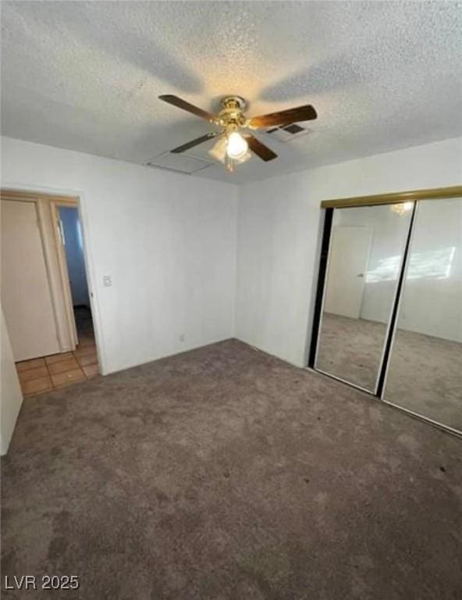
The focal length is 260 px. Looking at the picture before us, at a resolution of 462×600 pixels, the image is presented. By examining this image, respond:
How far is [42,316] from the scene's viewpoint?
3385 millimetres

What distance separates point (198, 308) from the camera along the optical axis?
11.9 feet

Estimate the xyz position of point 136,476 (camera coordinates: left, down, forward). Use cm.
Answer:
(63, 119, 171)

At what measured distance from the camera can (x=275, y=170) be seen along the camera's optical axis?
2.88m

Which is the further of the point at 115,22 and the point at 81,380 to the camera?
the point at 81,380

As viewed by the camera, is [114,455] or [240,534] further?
[114,455]

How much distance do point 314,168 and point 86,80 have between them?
217 centimetres

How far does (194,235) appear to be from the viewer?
132 inches

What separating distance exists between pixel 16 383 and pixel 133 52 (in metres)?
2.77

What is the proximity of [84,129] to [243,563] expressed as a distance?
9.45 ft

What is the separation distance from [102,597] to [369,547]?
4.31 ft

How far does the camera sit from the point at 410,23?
0.93m

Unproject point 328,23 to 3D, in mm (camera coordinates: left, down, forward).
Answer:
(-362, -1022, 942)

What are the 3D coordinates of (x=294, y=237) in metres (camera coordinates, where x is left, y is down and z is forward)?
(-0.75, -0.73, 3.02)

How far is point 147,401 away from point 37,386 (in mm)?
1297

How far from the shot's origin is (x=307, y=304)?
300 cm

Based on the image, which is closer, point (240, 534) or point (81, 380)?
point (240, 534)

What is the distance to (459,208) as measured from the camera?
215 cm

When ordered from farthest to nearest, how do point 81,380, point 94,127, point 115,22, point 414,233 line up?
point 81,380 > point 414,233 > point 94,127 > point 115,22

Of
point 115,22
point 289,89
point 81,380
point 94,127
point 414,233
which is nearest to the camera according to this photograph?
point 115,22

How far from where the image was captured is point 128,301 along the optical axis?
298 cm

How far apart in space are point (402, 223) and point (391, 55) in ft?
5.15

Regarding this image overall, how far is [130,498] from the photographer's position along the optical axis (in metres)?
1.57
